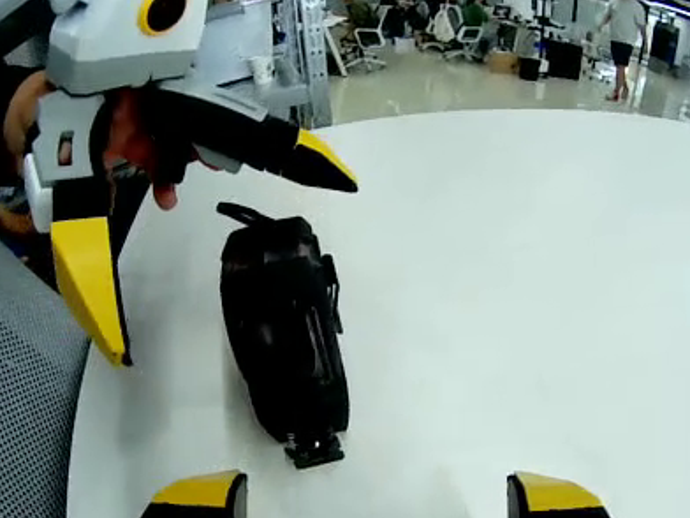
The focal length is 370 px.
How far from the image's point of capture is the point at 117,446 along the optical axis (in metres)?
0.17

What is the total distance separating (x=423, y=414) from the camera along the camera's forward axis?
0.17 m

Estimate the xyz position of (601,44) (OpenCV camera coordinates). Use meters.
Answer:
(3.374, -3.080, 3.582)

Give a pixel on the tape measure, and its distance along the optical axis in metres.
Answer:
[287, 332], 0.149 metres

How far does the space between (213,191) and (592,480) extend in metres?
0.41

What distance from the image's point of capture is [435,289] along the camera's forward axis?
238 millimetres

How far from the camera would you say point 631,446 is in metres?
0.13

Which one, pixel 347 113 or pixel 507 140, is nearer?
pixel 507 140

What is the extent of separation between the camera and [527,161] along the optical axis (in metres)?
0.38

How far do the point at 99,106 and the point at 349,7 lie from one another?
4.69 metres

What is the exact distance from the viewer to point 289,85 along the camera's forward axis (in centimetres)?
92.3

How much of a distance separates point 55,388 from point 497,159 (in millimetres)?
473

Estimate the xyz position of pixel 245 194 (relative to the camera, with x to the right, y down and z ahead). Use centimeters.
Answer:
(-10.3, -6.8, 37.4)

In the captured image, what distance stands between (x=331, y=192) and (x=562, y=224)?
21.1cm

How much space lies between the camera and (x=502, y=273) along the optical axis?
0.798ft

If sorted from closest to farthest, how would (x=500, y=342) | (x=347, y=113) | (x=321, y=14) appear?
(x=500, y=342), (x=321, y=14), (x=347, y=113)

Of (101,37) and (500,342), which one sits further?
(500,342)

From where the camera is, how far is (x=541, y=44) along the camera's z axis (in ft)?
10.84
